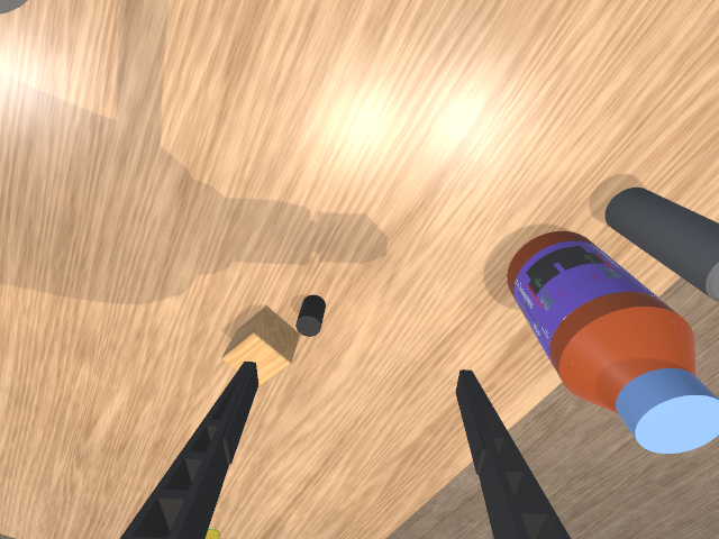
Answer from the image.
The cylinder seen at (670,236) and the cube seen at (263,345): which is further from the camera?
=> The cube lies farther out.
the depth at point (569,301)?
=> I'd say 17.6 centimeters.
I want to know how far the bottle seen at (613,341) is from the camera.
=> About 15.3 centimeters from the camera.
I'm trying to figure out how much farther back point (683,469) is than point (564,334). Any idea?
=> Around 116.9 centimeters deeper.
Given point (330,439) and the cap seen at (311,316), return the one farther from the camera.
=> Point (330,439), I'd say.
Give the 3D distance separating the bottle seen at (613,341) and the cap seen at (311,316).
=> Roughly 15.2 centimeters.
